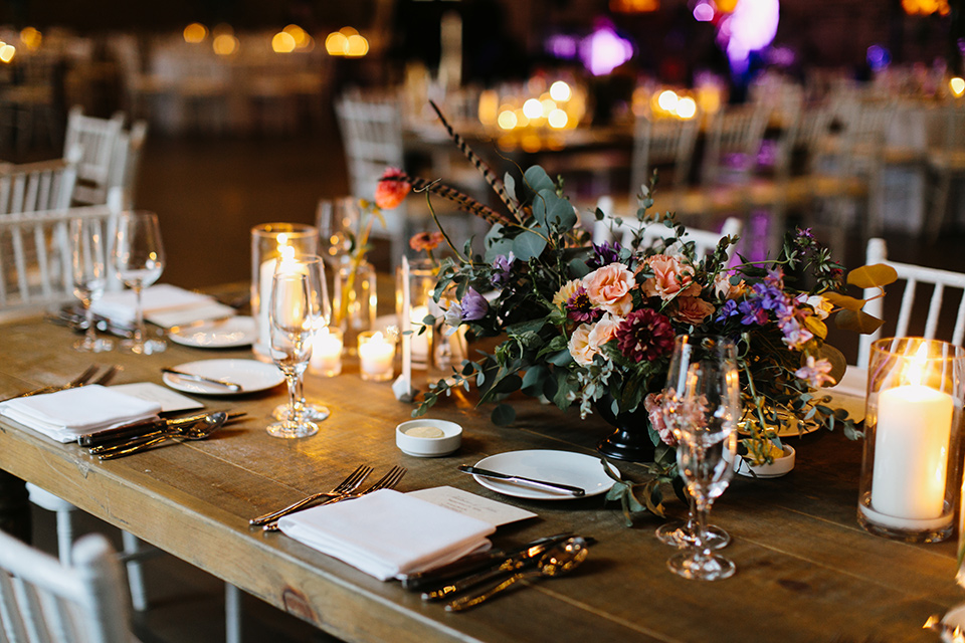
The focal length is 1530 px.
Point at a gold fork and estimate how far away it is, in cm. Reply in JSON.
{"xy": [376, 486], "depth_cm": 159.7}
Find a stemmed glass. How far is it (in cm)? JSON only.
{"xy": [704, 438], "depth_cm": 140.3}
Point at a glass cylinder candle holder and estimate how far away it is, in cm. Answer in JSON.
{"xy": [264, 269], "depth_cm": 208.9}
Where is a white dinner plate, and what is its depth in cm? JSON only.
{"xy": [546, 471], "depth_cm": 165.2}
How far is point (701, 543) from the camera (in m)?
1.462
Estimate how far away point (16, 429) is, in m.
1.755
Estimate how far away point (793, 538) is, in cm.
151.1
